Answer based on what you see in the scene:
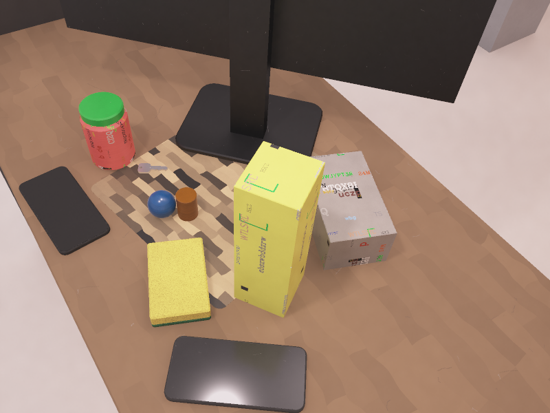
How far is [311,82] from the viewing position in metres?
0.958

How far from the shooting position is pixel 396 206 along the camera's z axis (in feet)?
2.569

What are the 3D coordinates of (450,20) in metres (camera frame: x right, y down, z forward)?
(0.219, -0.231, 0.648)

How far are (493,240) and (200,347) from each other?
44.3 centimetres

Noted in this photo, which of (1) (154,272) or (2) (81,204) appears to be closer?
(1) (154,272)

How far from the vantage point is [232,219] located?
0.749m

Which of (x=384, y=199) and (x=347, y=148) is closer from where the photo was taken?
(x=384, y=199)

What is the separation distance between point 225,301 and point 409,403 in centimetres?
25.1

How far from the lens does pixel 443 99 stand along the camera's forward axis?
0.737m

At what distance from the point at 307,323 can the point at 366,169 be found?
0.765 feet

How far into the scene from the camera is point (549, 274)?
4.912ft

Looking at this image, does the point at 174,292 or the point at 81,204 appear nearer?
the point at 174,292

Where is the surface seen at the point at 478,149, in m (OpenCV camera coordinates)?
(0.710, -0.198, 1.809)

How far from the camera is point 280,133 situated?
2.798 feet

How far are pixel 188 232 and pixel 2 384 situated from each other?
801 millimetres

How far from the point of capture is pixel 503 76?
6.853 feet

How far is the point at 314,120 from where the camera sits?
2.880 ft
